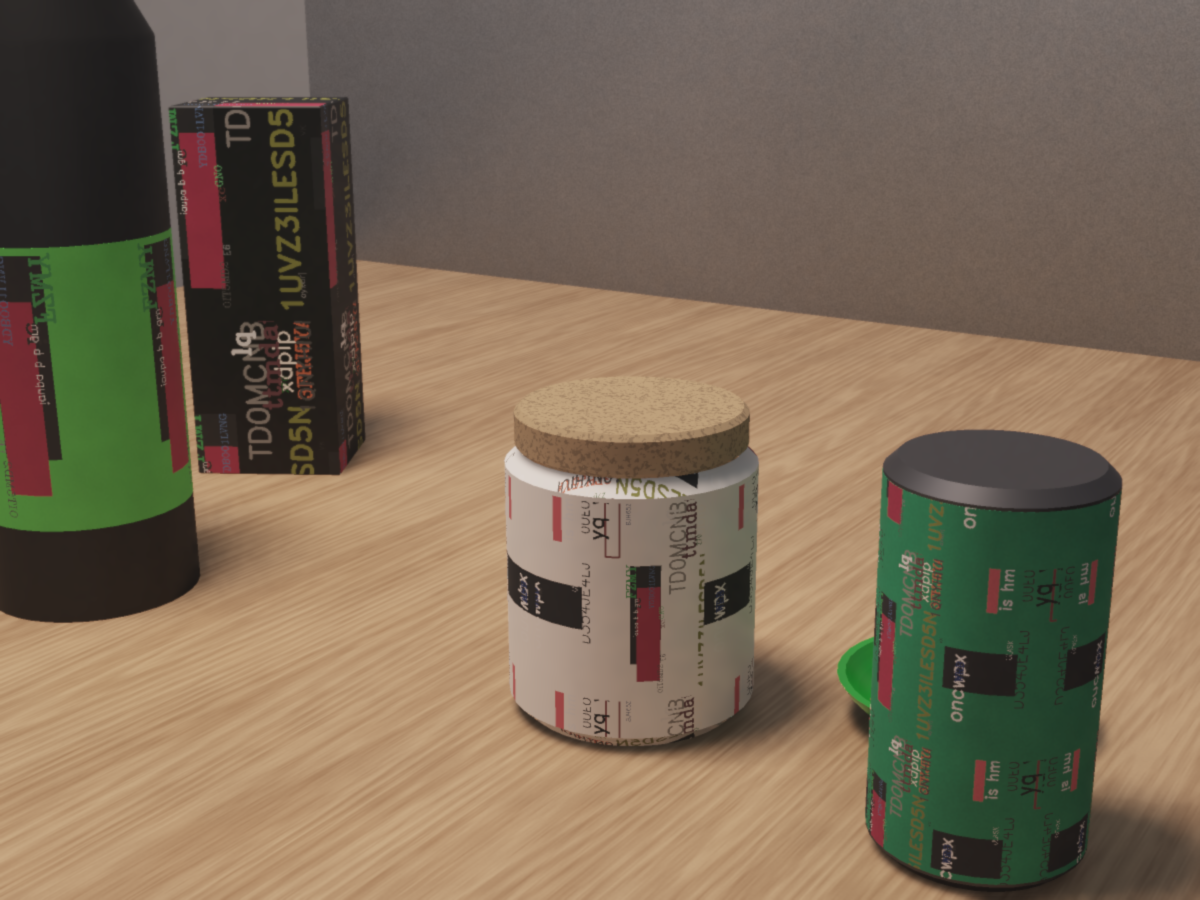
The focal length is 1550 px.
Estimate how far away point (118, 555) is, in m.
0.636
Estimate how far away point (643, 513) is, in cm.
50.2
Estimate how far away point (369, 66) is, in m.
1.410
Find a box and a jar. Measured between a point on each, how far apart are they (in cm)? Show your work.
Box: pixel (270, 282), depth ≈ 79.9 cm
Jar: pixel (631, 558), depth ≈ 50.6 cm
Gap across the image ≈ 21.8 cm
Depth gap = 79.9 − 50.6 = 29.3 cm
Total distance = √(gap across the image² + depth gap²) = √(21.8² + 29.3²) = 36.5 cm
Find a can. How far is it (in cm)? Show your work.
Pixel: (989, 655)
Edge pixels: (873, 653), (1104, 667)
Apparent size = √((1104 − 873)² + (667 − 653)²) = 231 px
Real size ≈ 6.4 cm
Distance = focal length × real size ÷ apparent size = 1550 × 6.4 ÷ 231 = 42.9 cm
